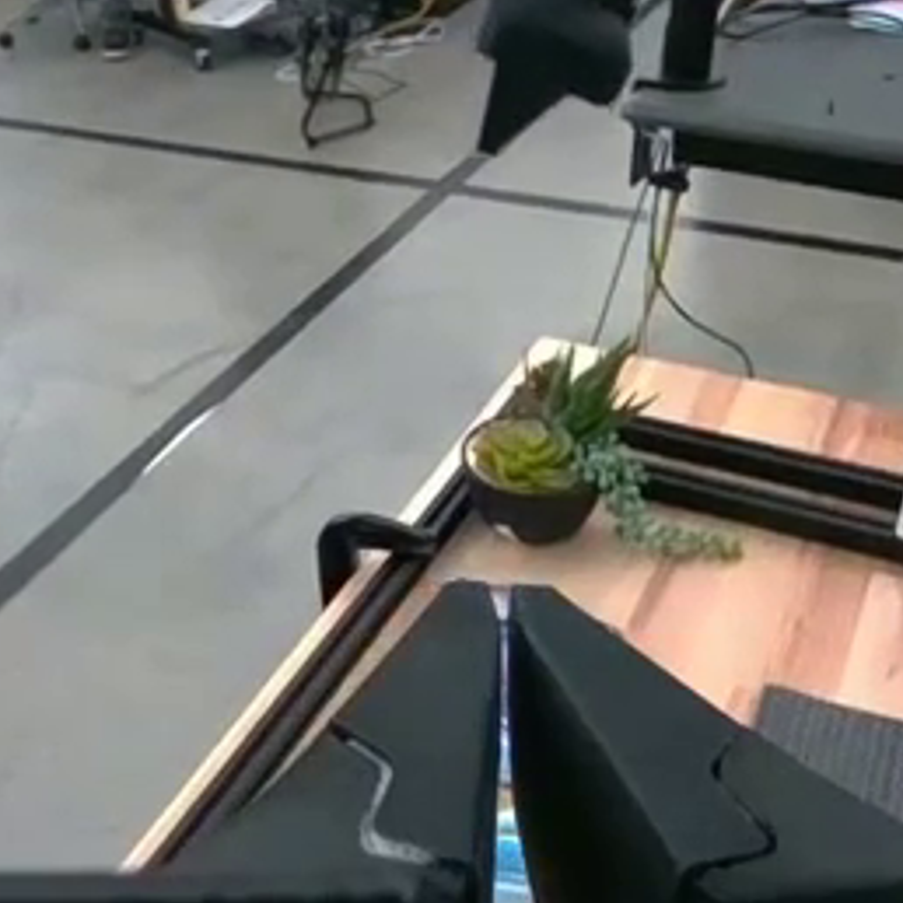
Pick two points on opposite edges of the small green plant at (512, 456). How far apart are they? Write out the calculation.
Physical size: about 6.8 cm
Edge pixels: (474, 456), (575, 456)
Size in pixels = 575 - 474 = 101 px
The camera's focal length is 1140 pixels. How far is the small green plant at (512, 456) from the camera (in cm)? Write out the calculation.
Distance from the camera = focal length * physical size / size in pixels = 1140 * 6.8 / 101 = 76.8 cm
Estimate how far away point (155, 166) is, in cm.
358.3
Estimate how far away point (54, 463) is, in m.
2.36
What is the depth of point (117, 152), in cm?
372.1
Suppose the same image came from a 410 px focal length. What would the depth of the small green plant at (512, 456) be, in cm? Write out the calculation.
Distance from the camera = focal length * physical size / size in pixels = 410 * 6.8 / 101 = 27.6 cm
